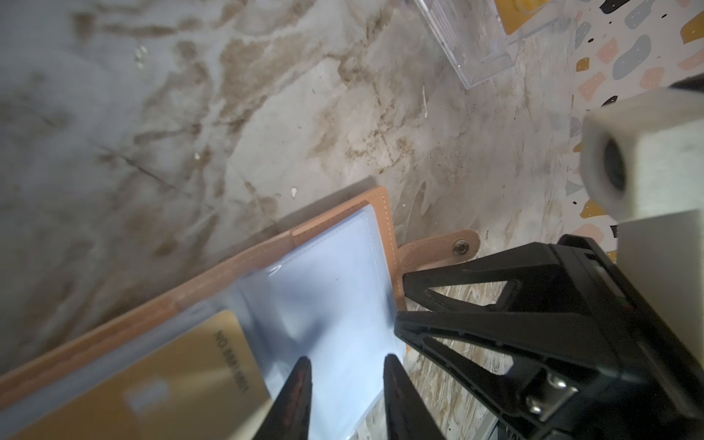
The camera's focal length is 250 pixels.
1. Two claims: the snap strap at (457, 247) is to the left of the pale bluish sleeves at (335, 289), or the snap strap at (457, 247) is to the right of the pale bluish sleeves at (335, 289), from the camera's view. Which direction appears in the true claim: left or right?
right
2. From the camera's view, does putting your hand on the right side of the snap strap at (457, 247) and pushing move the snap strap at (457, 247) toward the pale bluish sleeves at (335, 289)?
yes
